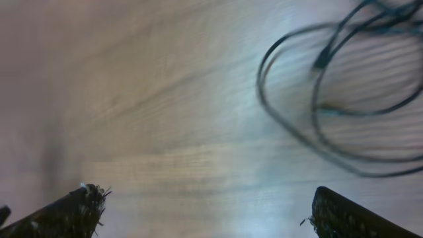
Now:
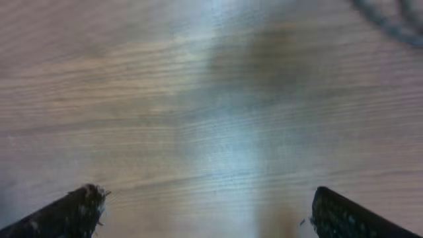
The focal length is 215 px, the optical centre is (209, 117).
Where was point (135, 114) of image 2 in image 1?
[176, 188]
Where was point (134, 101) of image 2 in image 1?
[176, 180]
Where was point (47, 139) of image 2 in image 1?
[121, 201]
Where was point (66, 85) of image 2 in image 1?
[138, 168]
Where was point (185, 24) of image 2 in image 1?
[205, 140]
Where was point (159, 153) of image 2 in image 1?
[190, 216]
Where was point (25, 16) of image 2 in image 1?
[124, 132]
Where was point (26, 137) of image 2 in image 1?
[109, 199]
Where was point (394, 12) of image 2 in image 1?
[318, 139]
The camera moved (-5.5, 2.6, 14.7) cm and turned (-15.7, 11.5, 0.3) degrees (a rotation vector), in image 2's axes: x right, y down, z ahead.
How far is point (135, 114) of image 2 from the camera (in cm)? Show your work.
Same point in image 1: (176, 188)
Lens distortion: small
With the camera's turn undone = (176, 188) rotated by (15.7, -11.5, -0.3) degrees = (133, 129)
Parallax in y = 129 - 114 = 15 px
Pixels from centre = 129 - 117 = 12 px
Depth = (focal length * move down - pixels from centre * move ahead) / parallax = (215 * 2.6 - 12 * 14.7) / 15 = (559 - 176.4) / 15 = 382.6 / 15 = 25.5 cm
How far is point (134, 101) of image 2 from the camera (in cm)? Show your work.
Same point in image 1: (176, 180)
Lens distortion: small
With the camera's turn undone = (176, 180) rotated by (15.7, -11.5, -0.3) degrees = (132, 121)
Parallax in y = 121 - 101 = 20 px
Pixels from centre = 121 - 117 = 4 px
Depth = (focal length * move down - pixels from centre * move ahead) / parallax = (215 * 2.6 - 4 * 14.7) / 20 = (559 - 58.8) / 20 = 500.2 / 20 = 25.0 cm
